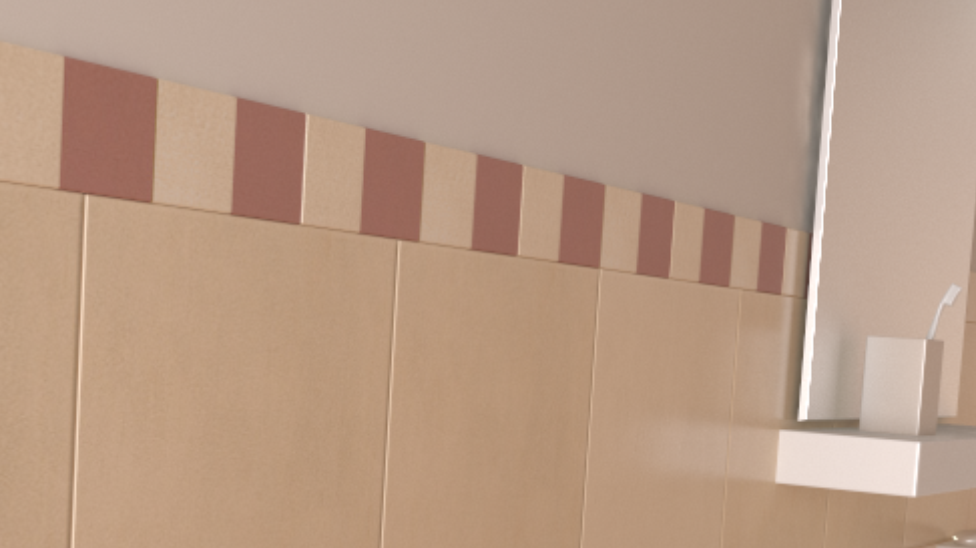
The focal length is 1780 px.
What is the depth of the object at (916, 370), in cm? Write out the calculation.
Opposite edges: (950, 285), (923, 435)
True size ≈ 14.8 cm
Size in the image = sqrt((950 - 923)^2 + (435 - 285)^2) = 152 px
Distance = focal length * true size / size in the image = 1780 * 14.8 / 152 = 173.3 cm
